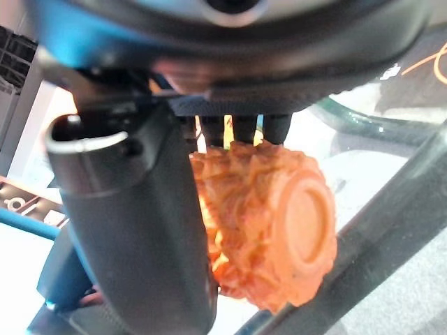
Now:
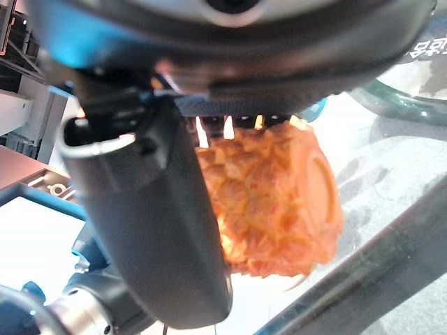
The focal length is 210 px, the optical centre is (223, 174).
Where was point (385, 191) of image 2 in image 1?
[344, 201]
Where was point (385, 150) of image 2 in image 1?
[343, 163]
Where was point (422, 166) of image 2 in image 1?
[374, 178]
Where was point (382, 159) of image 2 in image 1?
[340, 171]
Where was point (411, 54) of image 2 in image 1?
hidden
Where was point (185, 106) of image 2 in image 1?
on the gripper
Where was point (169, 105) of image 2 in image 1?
on the gripper
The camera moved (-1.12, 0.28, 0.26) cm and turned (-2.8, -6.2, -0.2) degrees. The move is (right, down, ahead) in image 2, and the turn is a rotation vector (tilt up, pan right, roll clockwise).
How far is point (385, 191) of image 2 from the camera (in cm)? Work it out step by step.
In image 1: (344, 201)
Lens distortion: small
With the camera's turn undone = (344, 201) rotated by (2.8, 6.2, 0.2) degrees = (376, 193)
Shift in x = 376 - 385 = -9 px, too small to triangulate
Depth by eye ~ 27.1 cm
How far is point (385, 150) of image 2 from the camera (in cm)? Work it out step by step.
In image 1: (343, 163)
Lens distortion: small
With the camera's turn undone = (343, 163) rotated by (2.8, 6.2, 0.2) degrees = (376, 152)
Shift in x = 376 - 385 = -9 px, too small to triangulate
Depth by eye ~ 29.3 cm
